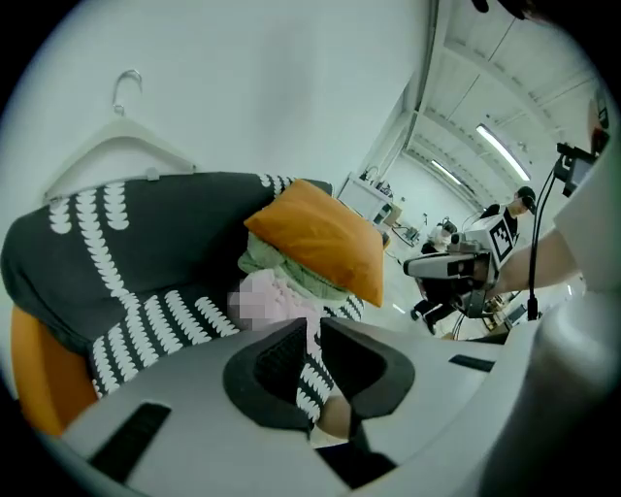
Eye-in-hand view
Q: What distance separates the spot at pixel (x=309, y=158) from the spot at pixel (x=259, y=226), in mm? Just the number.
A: 491
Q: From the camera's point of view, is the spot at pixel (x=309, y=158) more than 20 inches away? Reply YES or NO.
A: YES
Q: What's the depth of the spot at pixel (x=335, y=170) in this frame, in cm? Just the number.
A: 102.7
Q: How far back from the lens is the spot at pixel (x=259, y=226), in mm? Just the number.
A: 429
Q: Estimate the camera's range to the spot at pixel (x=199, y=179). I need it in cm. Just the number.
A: 29.4
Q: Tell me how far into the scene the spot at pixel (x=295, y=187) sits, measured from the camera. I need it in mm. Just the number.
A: 535
